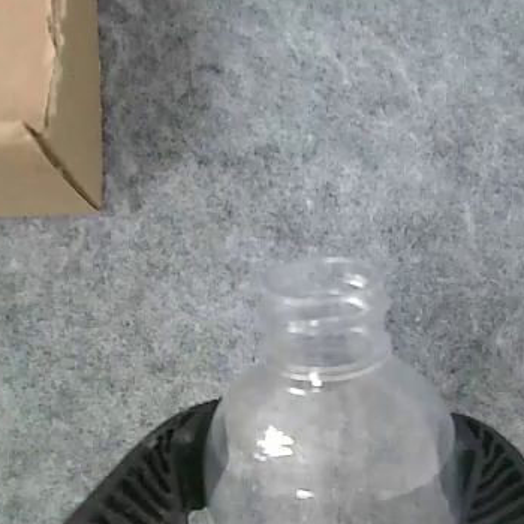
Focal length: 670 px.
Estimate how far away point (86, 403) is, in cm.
18.1
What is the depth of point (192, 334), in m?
0.187
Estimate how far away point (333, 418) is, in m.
0.124
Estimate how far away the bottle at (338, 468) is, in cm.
12.1
